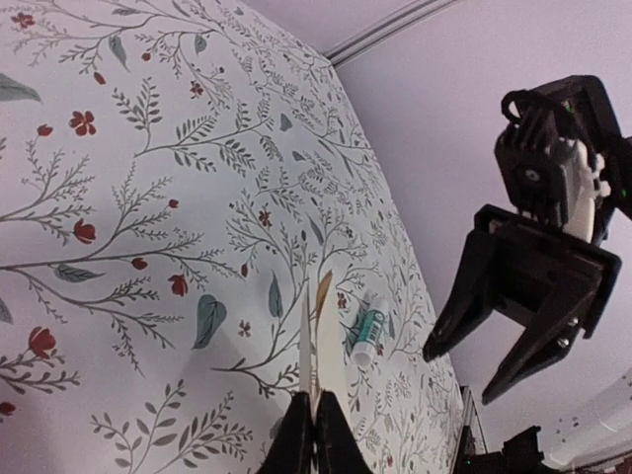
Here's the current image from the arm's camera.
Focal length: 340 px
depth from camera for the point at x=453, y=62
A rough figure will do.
~54 cm.

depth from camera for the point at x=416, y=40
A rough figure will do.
~56 cm.

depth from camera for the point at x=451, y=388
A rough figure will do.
~50 cm.

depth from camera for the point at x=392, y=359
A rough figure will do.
~34 cm.

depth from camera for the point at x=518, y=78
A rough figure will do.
~49 cm.

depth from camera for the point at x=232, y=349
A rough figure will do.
~18 cm.

